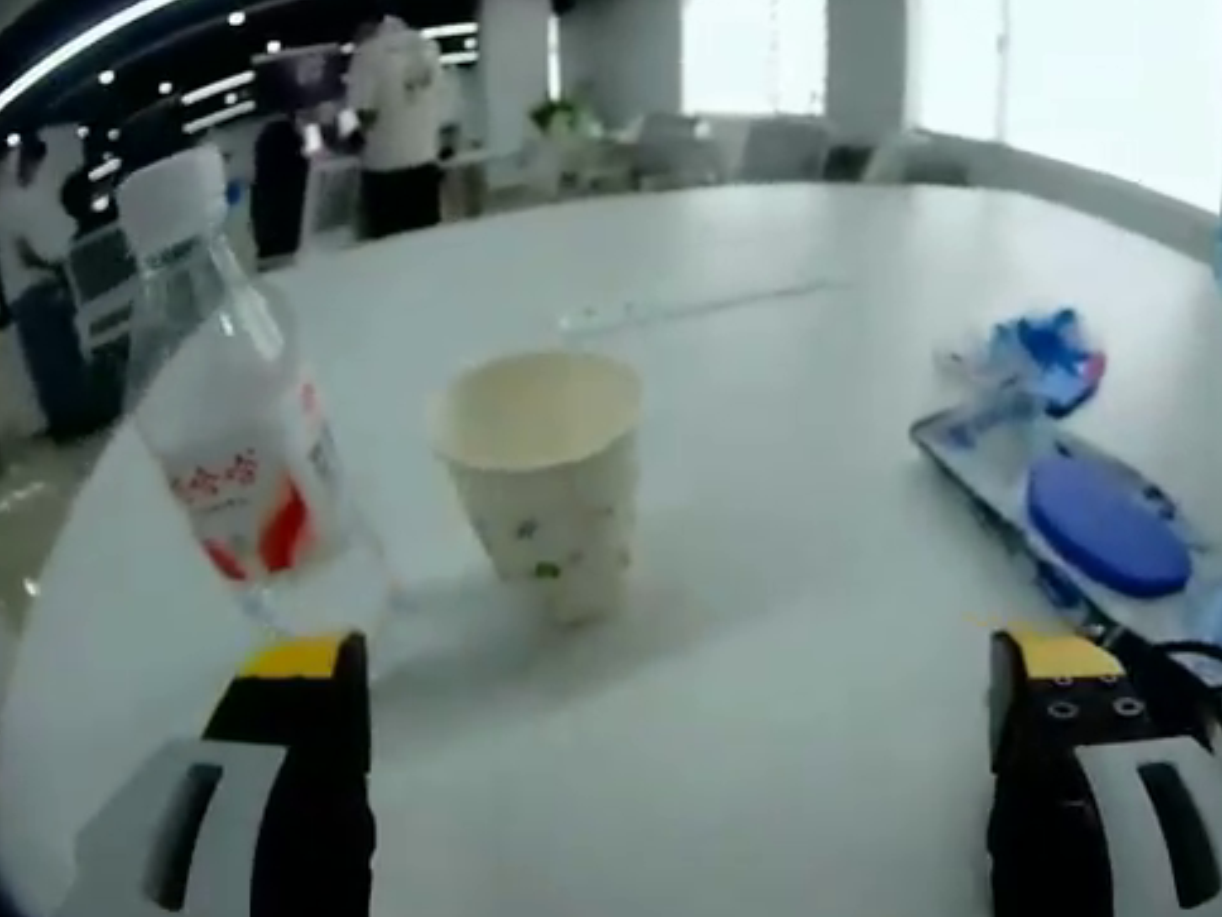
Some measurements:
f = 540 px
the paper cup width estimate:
53 millimetres
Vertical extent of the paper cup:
78 millimetres
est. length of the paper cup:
85 millimetres
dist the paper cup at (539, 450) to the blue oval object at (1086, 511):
249 millimetres
